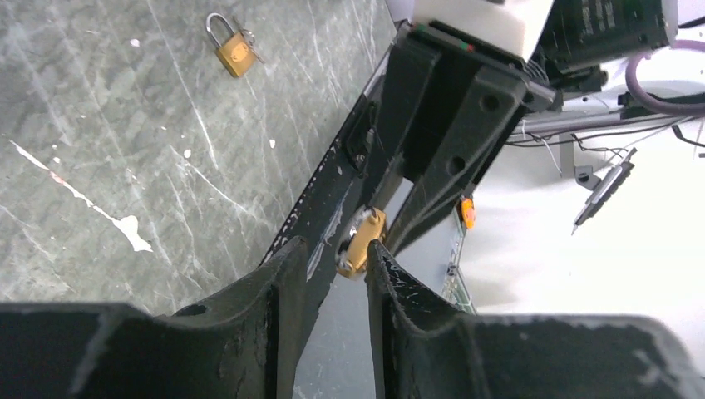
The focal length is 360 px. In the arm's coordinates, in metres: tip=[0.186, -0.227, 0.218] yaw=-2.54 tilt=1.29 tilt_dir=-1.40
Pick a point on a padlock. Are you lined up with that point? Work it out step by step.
Padlock: pixel (236, 54)
Where the gripper would land if it went straight down: (112, 249)
Offset right in the image ≈ 0.081 m
Offset up in the image ≈ 0.196 m
Image right, in the arm's axes = (cos(yaw), sin(yaw)) = (cos(-2.54), sin(-2.54)) = (-0.824, -0.566)
Image up, in the arm's axes = (-sin(yaw), cos(yaw)) = (0.566, -0.824)
Move = offset right × image right + offset up × image up = 0.081 × (-0.824, -0.566) + 0.196 × (0.566, -0.824) = (0.044, -0.207) m
Target = tip + move = (0.186, -0.227) + (0.044, -0.207) = (0.230, -0.434) m
Distance to move = √(0.044² + (-0.207)²) = 0.212 m
Lined up (within 0.02 m)? 0.212 ≥ 0.02, so no
